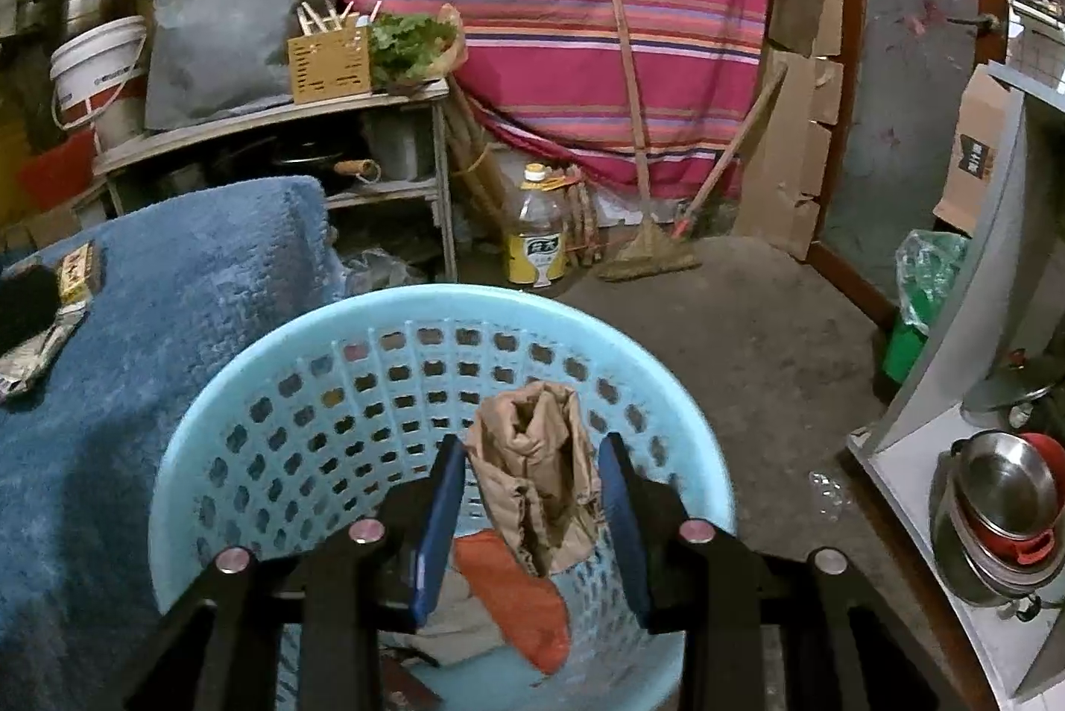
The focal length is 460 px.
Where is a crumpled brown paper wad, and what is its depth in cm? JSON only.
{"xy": [536, 470], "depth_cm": 11.5}
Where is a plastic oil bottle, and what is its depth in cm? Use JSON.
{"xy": [539, 238], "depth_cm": 107.8}
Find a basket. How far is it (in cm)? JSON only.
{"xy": [245, 374], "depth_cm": 20.5}
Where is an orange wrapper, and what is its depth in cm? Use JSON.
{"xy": [521, 605], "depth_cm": 31.3}
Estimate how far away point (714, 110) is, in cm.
124.7
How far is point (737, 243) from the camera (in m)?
1.459
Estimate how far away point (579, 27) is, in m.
1.060
